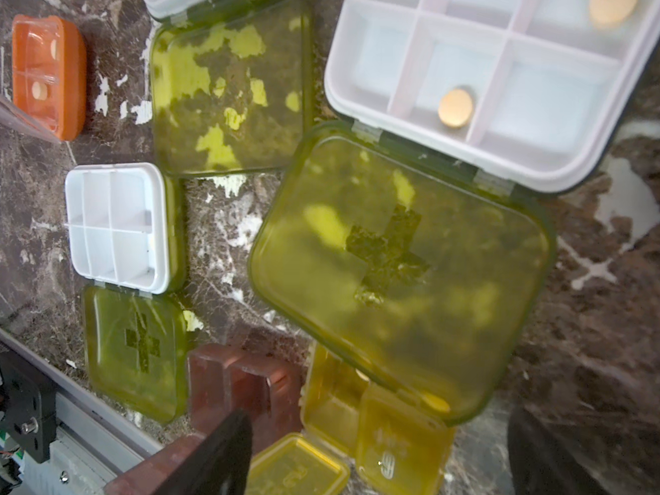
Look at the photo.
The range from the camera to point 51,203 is 0.29 m.
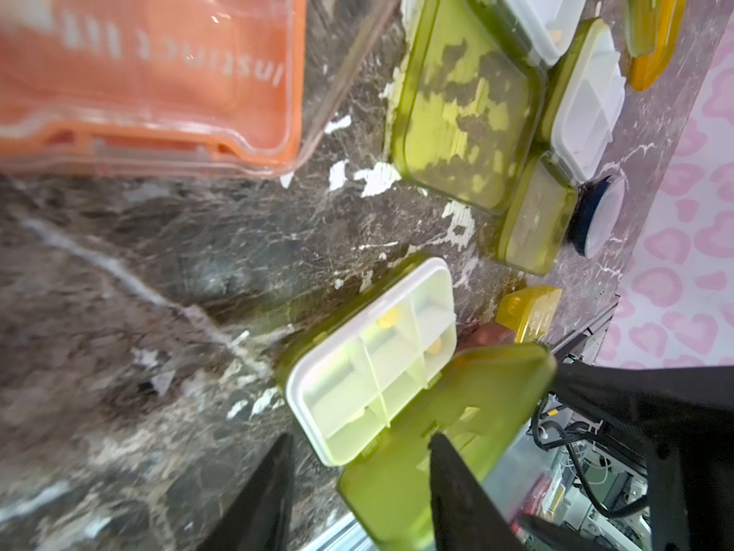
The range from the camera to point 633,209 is 0.46 m.
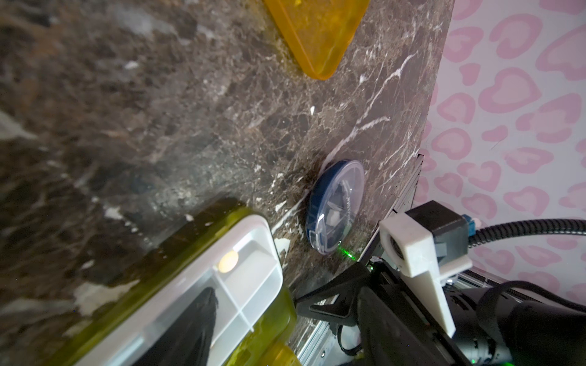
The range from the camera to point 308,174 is 0.15 m.
